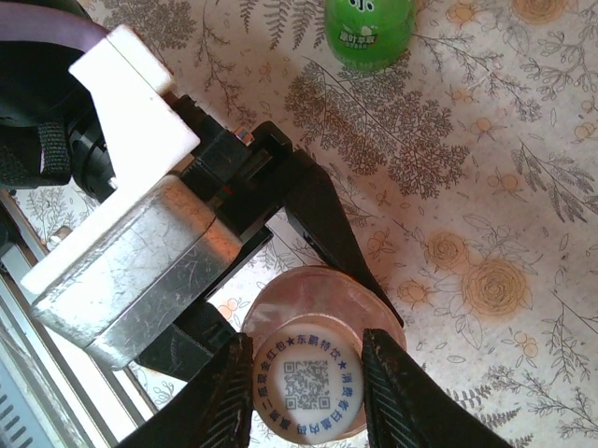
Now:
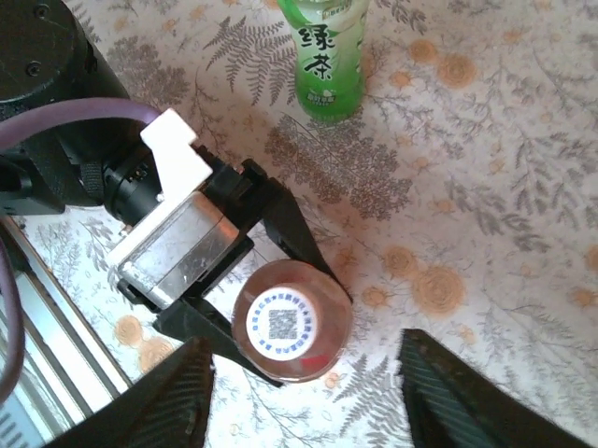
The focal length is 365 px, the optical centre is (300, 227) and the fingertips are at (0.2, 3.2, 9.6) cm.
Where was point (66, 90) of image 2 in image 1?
out of view
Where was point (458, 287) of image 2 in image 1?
[520, 285]
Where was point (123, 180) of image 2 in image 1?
[95, 148]
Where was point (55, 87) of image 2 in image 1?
out of view
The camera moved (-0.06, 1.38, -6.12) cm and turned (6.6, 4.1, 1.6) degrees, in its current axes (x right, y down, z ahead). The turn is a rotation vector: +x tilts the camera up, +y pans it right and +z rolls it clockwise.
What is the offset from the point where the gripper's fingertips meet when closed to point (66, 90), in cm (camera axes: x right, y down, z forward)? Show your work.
Match in image 1: out of view, so can't triangulate
Depth ~ 14.8 cm
Right of the camera ~ -9.6 cm
Down from the camera ~ -5.7 cm
Offset = (right, down, depth) - fingertips = (-9.6, -5.7, 14.8) - (0.2, 3.2, 9.6) = (-9.8, -8.9, 5.2) cm
Between the fingers? no
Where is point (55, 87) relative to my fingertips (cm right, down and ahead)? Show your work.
Match in image 1: out of view, so can't triangulate
Depth ~ 14.4 cm
Right of the camera ~ -9.8 cm
Down from the camera ~ -5.6 cm
Offset = (right, down, depth) - fingertips = (-9.8, -5.6, 14.4) - (0.2, 3.2, 9.6) = (-10.0, -8.8, 4.8) cm
Between the fingers? no
